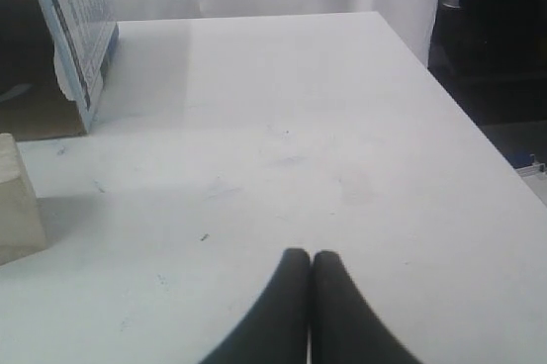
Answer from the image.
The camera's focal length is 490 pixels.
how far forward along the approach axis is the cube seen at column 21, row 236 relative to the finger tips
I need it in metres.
Roughly 0.184 m ahead of the tips.
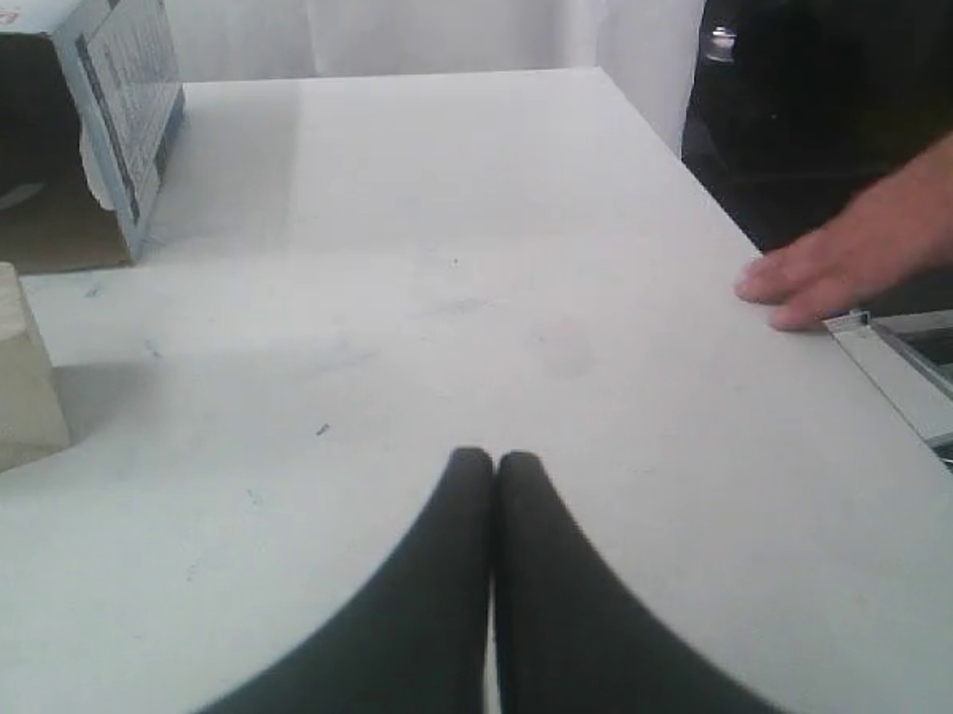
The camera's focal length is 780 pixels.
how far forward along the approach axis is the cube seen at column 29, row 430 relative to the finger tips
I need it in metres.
Roughly 0.184 m ahead of the tips.
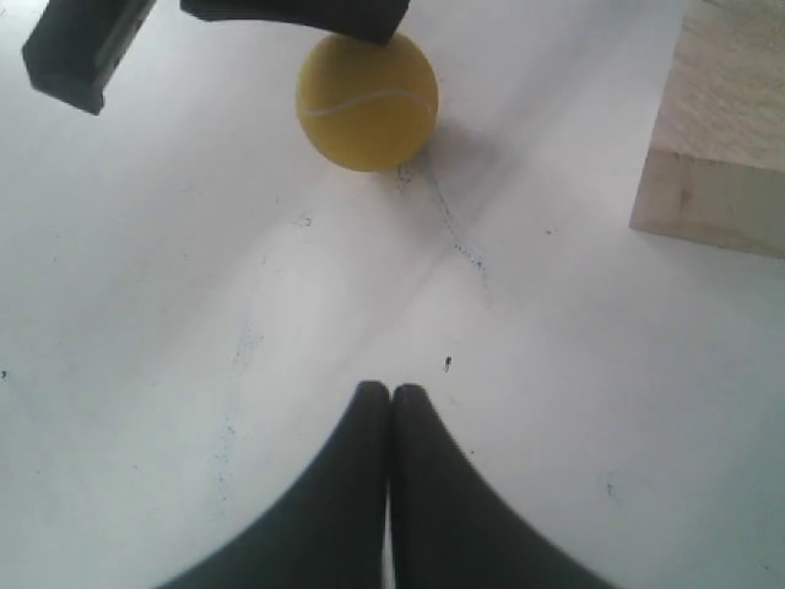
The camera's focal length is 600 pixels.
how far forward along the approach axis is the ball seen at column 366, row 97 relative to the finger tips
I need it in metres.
Roughly 0.133 m ahead of the tips.
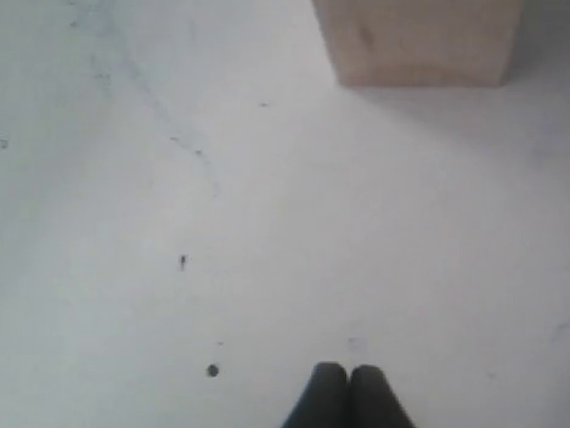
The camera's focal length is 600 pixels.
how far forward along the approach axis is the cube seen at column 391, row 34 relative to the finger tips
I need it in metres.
Roughly 0.109 m ahead of the tips.
